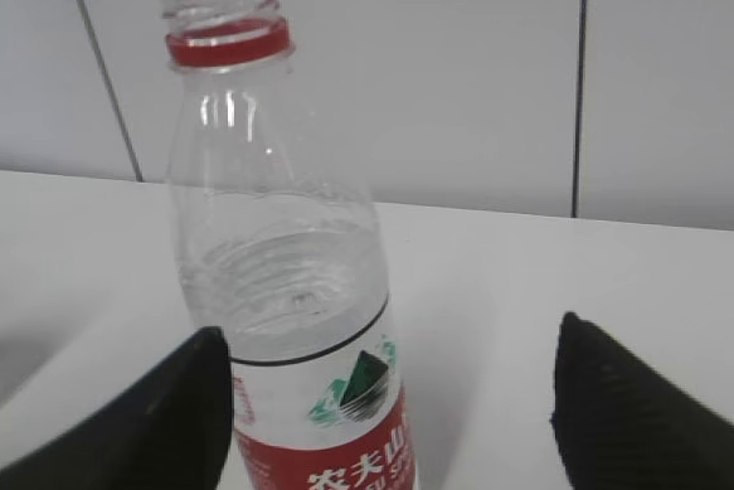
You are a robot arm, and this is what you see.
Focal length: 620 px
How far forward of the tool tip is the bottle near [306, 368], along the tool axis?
roughly 47 mm
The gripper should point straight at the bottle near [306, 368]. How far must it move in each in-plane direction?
left 24 mm, down 37 mm
